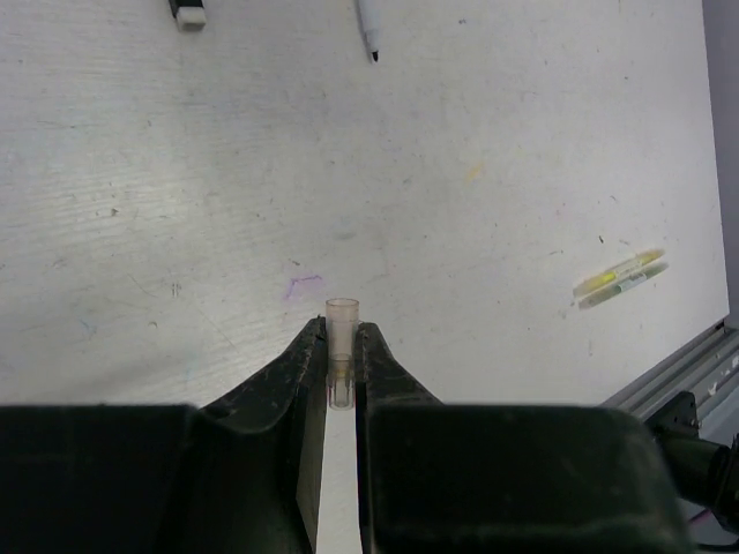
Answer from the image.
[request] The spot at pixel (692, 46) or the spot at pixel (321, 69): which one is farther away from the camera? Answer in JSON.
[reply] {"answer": "spot at pixel (692, 46)"}
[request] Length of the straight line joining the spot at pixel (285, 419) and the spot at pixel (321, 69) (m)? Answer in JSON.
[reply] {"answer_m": 0.241}
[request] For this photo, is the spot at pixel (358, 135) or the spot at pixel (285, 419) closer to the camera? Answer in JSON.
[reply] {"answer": "spot at pixel (285, 419)"}
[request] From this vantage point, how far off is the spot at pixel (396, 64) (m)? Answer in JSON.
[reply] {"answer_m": 0.292}
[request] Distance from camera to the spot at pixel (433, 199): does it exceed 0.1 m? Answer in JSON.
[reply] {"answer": true}
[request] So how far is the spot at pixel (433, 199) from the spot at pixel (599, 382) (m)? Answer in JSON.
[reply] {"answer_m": 0.260}
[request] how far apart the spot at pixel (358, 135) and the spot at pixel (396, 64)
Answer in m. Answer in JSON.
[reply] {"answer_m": 0.059}
